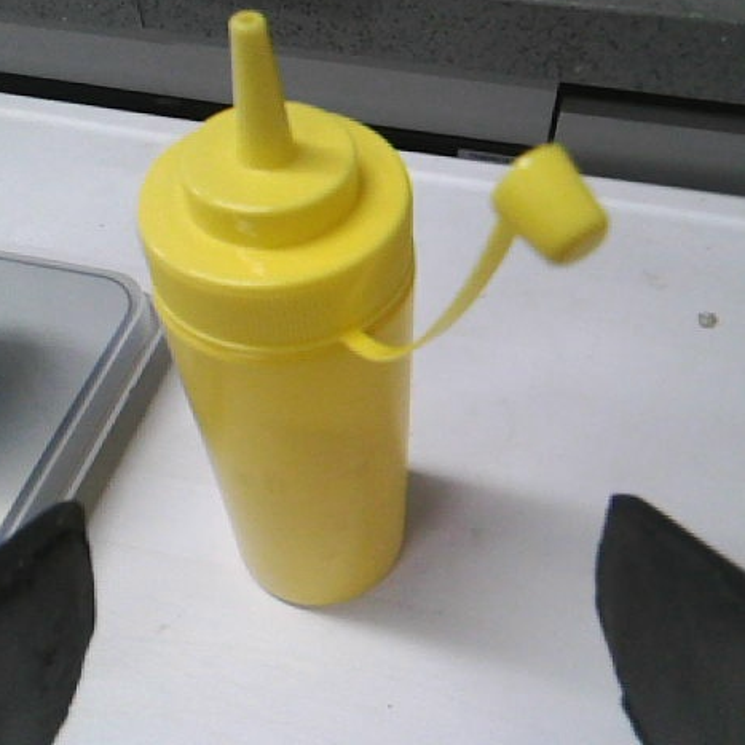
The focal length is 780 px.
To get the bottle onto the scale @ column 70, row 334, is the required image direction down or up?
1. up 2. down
2
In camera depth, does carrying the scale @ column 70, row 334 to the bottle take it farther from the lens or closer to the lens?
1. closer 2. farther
1
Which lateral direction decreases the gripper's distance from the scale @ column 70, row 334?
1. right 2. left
2
